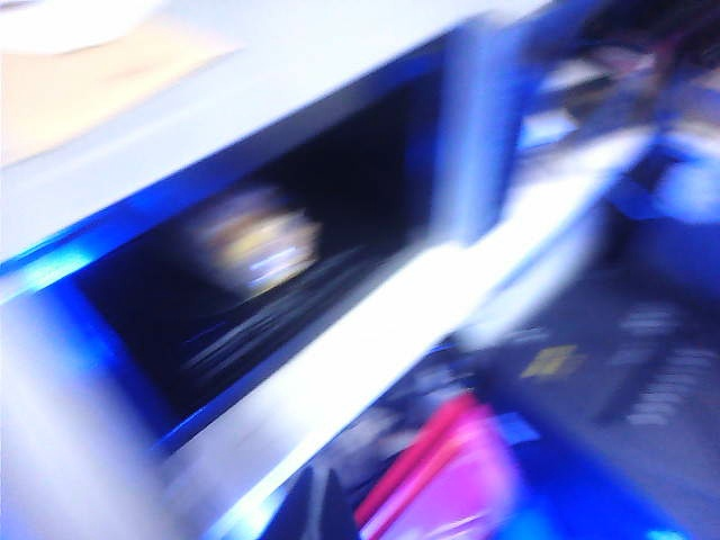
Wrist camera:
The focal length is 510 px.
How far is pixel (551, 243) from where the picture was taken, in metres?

0.812 metres.

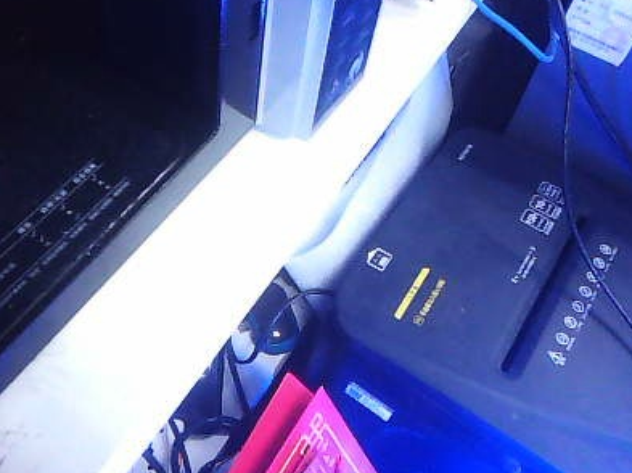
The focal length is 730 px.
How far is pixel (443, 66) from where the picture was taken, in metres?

0.811 metres.

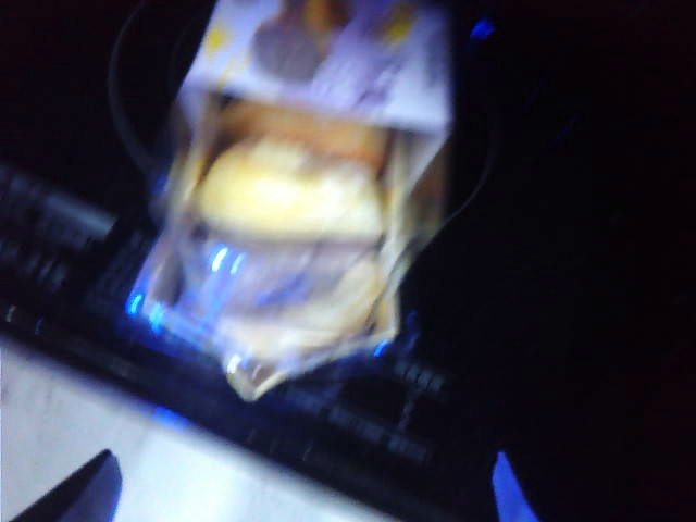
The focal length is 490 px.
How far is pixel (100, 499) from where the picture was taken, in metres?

0.084 metres.

